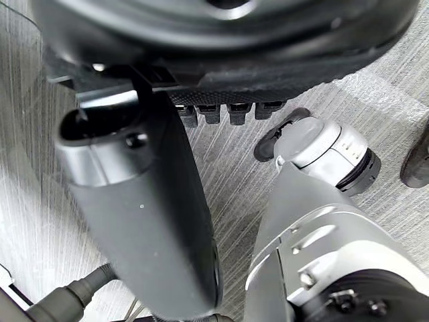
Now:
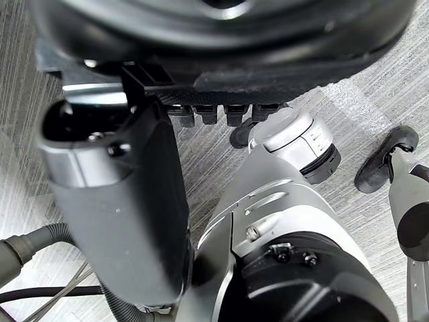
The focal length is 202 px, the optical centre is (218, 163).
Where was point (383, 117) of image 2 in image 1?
[419, 104]
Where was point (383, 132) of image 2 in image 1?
[421, 120]
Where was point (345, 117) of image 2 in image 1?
[375, 111]
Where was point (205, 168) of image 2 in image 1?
[234, 186]
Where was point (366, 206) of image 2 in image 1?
[420, 202]
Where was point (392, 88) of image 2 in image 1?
[422, 72]
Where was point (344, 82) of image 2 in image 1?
[365, 76]
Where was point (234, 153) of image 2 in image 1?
[261, 166]
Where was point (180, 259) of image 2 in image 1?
on the gripper
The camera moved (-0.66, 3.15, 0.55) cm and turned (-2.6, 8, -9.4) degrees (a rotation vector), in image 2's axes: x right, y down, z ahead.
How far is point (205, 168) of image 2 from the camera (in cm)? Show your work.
Same point in image 1: (234, 186)
Lens distortion: small
Without the rotation = (234, 186) rotated by (2.6, -8, 9.4) degrees = (203, 177)
Disparity in y = 177 - 168 = 9 px, too small to triangulate
Depth by eye ~ 73.8 cm
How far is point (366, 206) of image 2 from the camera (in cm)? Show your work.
Same point in image 1: (420, 202)
Lens distortion: small
Without the rotation = (420, 202) rotated by (2.6, -8, 9.4) degrees = (362, 215)
Disparity in y = 215 - 206 = 9 px, too small to triangulate
Depth by eye ~ 64.7 cm
